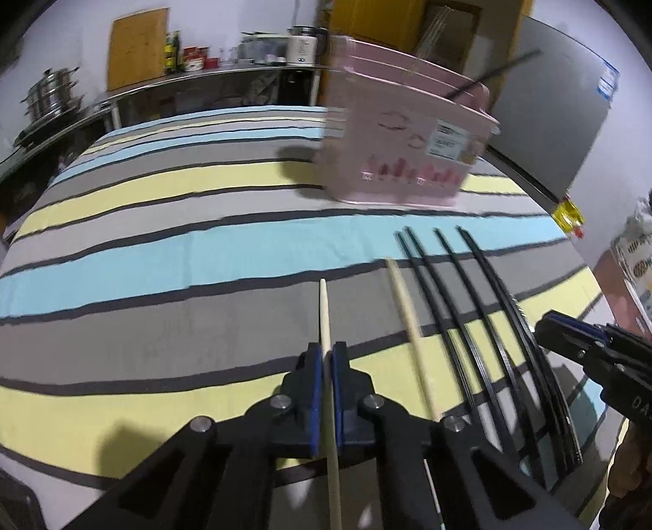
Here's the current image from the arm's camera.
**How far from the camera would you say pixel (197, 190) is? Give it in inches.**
approx. 7.8 in

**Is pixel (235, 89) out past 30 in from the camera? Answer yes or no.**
yes

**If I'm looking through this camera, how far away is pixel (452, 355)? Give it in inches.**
approx. 5.2 in

